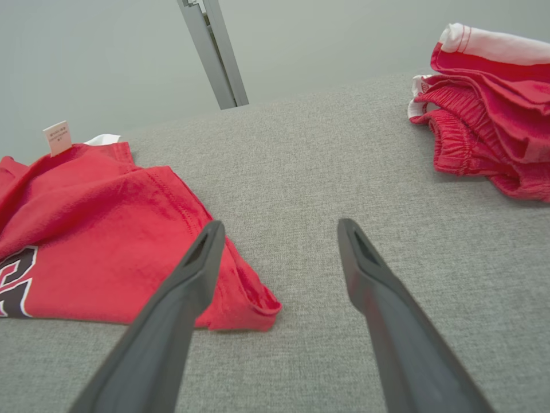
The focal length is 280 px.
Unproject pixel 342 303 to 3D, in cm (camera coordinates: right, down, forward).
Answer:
(3.7, 5.4, 15.7)

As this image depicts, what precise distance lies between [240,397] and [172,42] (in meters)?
0.691

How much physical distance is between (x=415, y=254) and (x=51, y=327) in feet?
0.802

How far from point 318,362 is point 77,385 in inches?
5.58

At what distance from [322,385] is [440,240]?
0.107m

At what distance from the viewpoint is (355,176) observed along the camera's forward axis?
224 millimetres

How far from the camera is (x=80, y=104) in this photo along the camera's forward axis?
28.64 inches

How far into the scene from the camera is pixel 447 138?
0.187 metres

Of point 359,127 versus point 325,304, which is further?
point 359,127

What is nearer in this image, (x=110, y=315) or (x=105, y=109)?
(x=110, y=315)

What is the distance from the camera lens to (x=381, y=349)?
69 mm

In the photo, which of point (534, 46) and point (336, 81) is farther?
point (336, 81)

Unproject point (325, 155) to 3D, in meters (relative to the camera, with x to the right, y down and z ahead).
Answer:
(0.045, -0.045, 0.251)

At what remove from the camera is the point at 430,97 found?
226 mm

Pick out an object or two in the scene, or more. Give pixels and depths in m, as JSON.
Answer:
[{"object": "small pale care label", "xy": [58, 138], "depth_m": 0.284}]

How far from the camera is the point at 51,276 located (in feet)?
0.689

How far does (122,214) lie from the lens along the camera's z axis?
226mm

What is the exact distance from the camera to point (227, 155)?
28.7 centimetres
